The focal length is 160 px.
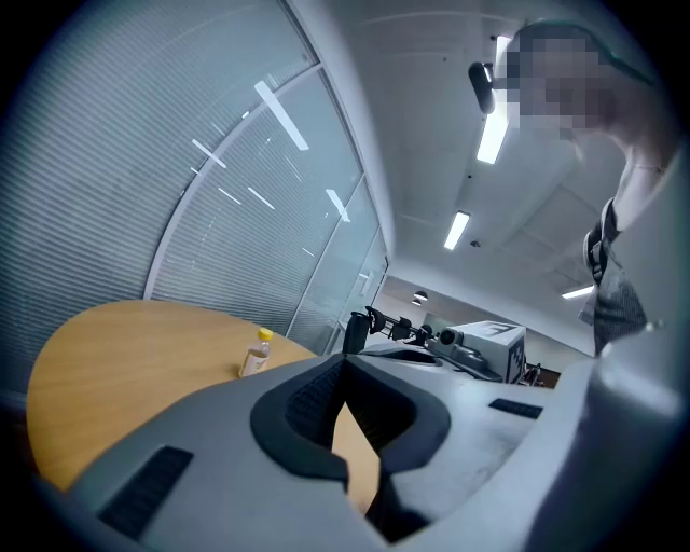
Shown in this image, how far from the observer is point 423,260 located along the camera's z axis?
13.580 ft

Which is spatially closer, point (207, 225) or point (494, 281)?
point (207, 225)

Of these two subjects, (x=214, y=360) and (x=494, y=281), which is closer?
(x=214, y=360)

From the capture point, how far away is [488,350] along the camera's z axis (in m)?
0.118

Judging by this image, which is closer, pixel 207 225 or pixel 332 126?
pixel 207 225

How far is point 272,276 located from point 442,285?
13.469ft

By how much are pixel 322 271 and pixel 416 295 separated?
4.139m

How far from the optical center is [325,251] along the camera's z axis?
1.518 metres

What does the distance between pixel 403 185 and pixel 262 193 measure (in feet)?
9.268

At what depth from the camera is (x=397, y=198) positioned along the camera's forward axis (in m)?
2.828

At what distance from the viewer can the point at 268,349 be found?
444mm

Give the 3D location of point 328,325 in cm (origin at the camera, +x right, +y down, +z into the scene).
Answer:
(-21.2, 65.4, 214.1)

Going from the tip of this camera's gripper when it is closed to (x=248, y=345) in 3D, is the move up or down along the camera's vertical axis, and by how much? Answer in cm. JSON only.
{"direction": "down", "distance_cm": 24.3}

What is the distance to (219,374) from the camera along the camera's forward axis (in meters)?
0.366

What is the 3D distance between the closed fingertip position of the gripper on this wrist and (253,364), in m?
0.441

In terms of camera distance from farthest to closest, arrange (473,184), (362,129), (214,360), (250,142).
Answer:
(473,184) → (362,129) → (250,142) → (214,360)

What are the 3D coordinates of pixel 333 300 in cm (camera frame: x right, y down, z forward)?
(-13.0, 29.7, 203.0)

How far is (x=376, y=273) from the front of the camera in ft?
11.074

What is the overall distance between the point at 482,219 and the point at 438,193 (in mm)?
1146

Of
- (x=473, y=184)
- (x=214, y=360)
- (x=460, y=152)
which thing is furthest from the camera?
(x=473, y=184)

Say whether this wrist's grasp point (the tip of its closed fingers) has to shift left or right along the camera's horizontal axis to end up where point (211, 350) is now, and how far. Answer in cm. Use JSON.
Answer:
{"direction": "left", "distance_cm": 46.4}

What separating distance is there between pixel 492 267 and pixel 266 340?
538.7 centimetres

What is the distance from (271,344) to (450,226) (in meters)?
3.837

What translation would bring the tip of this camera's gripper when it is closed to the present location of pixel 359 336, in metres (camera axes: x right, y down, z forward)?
(0.096, 0.351, 0.941)

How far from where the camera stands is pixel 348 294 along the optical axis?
2413 millimetres

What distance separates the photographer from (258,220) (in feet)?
2.768

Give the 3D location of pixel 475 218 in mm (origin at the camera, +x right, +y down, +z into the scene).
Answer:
(2684, -1192, 2682)
